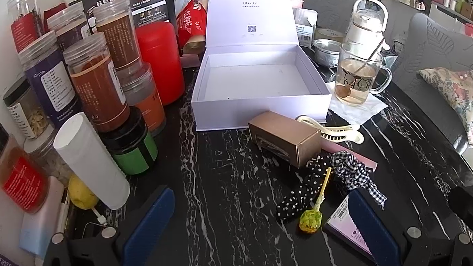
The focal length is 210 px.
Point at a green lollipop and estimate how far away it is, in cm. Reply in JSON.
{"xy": [310, 220], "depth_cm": 20.7}
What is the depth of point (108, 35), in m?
0.216
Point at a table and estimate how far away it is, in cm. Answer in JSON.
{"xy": [226, 237], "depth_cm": 21.5}
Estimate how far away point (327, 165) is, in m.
0.248
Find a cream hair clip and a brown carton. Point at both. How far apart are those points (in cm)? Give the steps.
Cream hair clip: at (332, 131), depth ≈ 32.1 cm
Brown carton: at (284, 137), depth ≈ 25.3 cm
Gap across the image ≈ 8.6 cm
Depth gap = 32.1 − 25.3 = 6.8 cm
Distance = √(gap across the image² + depth gap²) = √(8.6² + 6.8²) = 11.0 cm
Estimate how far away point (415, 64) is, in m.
0.542
